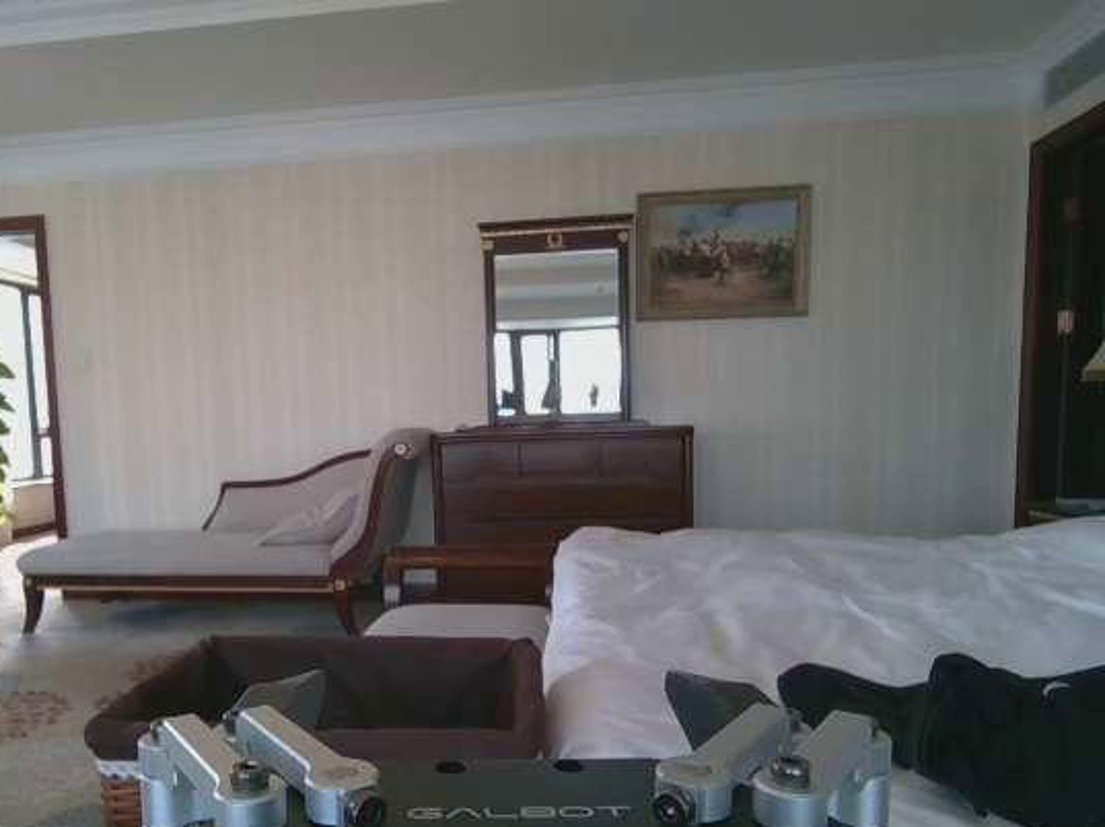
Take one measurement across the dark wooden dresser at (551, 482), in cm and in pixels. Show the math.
Real size: about 106.4 cm
Opposite edges: (435, 485), (692, 480)
Apparent size = sqrt((692 - 435)^2 + (485 - 480)^2) = 257 px
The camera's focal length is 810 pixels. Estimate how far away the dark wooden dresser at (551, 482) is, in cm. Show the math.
Depth = focal length * real size / apparent size = 810 * 106.4 / 257 = 335.3 cm
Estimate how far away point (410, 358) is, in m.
3.837
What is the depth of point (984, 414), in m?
3.570
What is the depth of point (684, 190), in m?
3.633
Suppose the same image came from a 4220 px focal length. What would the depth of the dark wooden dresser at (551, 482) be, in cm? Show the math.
Depth = focal length * real size / apparent size = 4220 * 106.4 / 257 = 1747.1 cm
